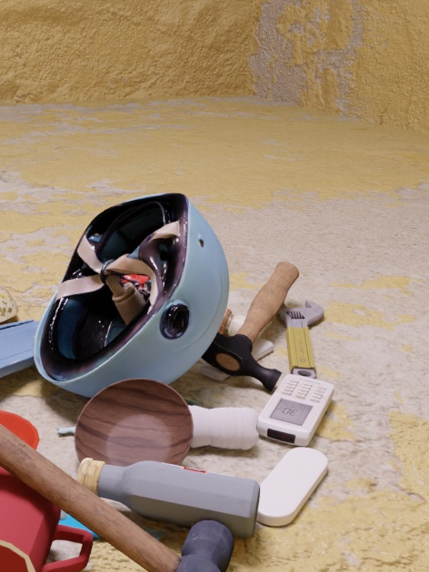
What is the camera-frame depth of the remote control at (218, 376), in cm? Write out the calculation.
Edge pixels: (198, 372), (274, 346)
Physical size parallel to the image plane ≈ 10.4 cm
Apparent size = √((274 − 198)² + (372 − 346)²) = 80 px
Focal length ≈ 830 px
Depth = focal length × physical size / apparent size = 830 × 10.4 / 80 = 107.9 cm
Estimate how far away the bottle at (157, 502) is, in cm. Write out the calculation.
Edge pixels: (77, 473), (257, 511)
Physical size parallel to the image plane ≈ 16.4 cm
Apparent size = √((257 − 77)² + (511 − 473)²) = 184 px
Depth = focal length × physical size / apparent size = 830 × 16.4 / 184 = 74.0 cm
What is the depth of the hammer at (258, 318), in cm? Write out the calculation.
Edge pixels: (287, 262), (235, 376)
Physical size parallel to the image plane ≈ 17.1 cm
Apparent size = √((287 − 235)² + (376 − 262)²) = 125 px
Depth = focal length × physical size / apparent size = 830 × 17.1 / 125 = 113.5 cm
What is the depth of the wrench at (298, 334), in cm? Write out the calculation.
Edge pixels: (307, 300), (298, 374)
Physical size parallel to the image plane ≈ 10.3 cm
Apparent size = √((307 − 298)² + (374 − 300)²) = 75 px
Depth = focal length × physical size / apparent size = 830 × 10.3 / 75 = 114.0 cm
